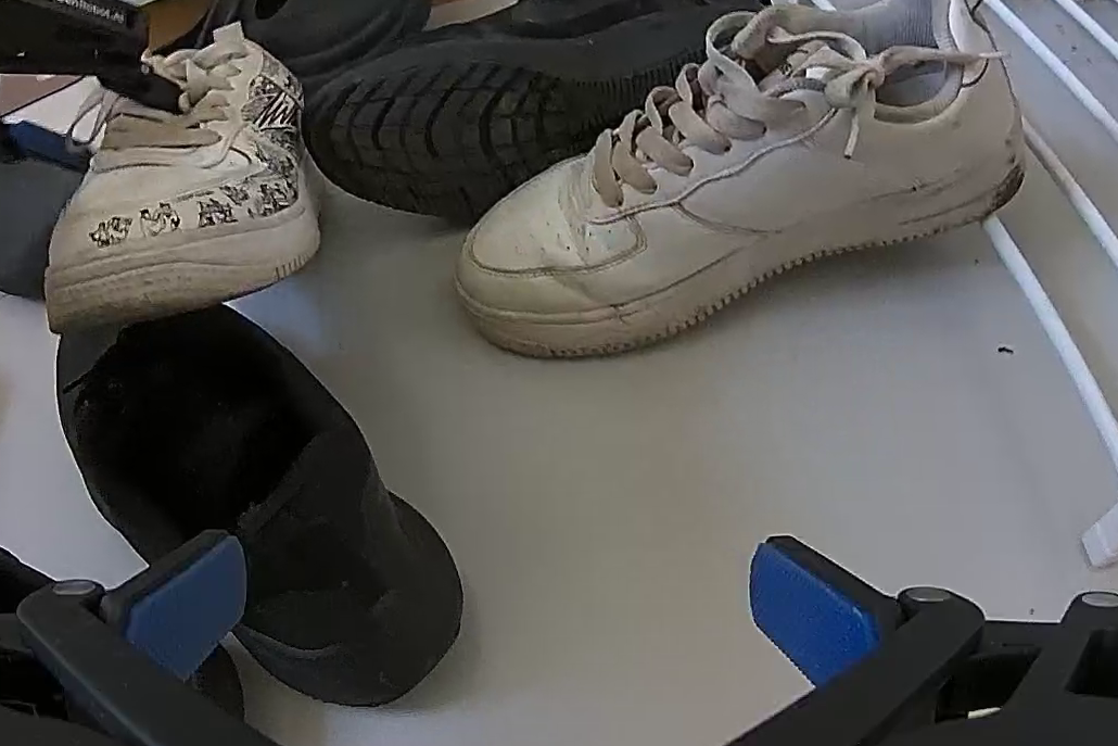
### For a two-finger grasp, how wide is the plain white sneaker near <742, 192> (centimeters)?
10.8 cm

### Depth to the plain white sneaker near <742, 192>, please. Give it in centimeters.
32.0 cm

